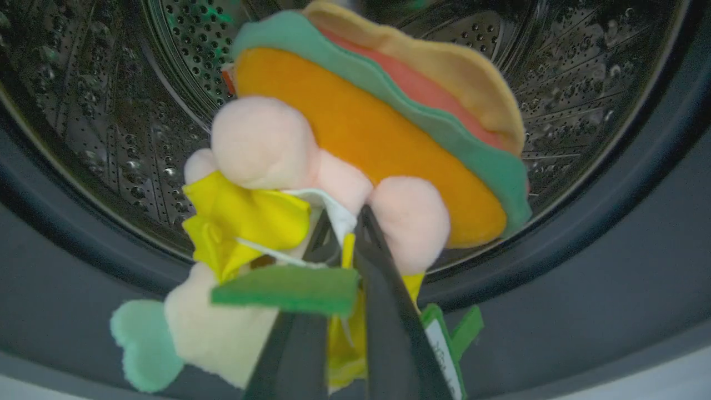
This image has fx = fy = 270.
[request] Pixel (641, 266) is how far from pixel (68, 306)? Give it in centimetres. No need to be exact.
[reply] 26
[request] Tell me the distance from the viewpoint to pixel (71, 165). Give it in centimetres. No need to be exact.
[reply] 15
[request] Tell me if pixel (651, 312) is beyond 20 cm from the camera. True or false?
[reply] false
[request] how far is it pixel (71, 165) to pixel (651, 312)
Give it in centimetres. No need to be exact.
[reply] 29
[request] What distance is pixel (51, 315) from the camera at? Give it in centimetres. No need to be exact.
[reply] 11
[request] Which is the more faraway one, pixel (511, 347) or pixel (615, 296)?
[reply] pixel (511, 347)
